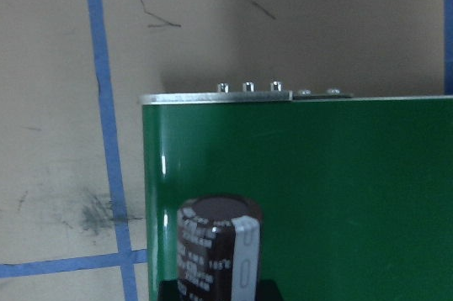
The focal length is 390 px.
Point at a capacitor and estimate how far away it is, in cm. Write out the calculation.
Pixel: (218, 243)
Opposite edges: (177, 274), (257, 276)
Size in pixels = √((257 - 177)² + (276 - 274)²) = 80 px
True size ≈ 2.9 cm
Distance from the camera = focal length · true size / size in pixels = 390 · 2.9 / 80 = 14.1 cm
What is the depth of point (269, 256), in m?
0.22
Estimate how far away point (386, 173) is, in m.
0.22
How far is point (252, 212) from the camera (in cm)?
13.9
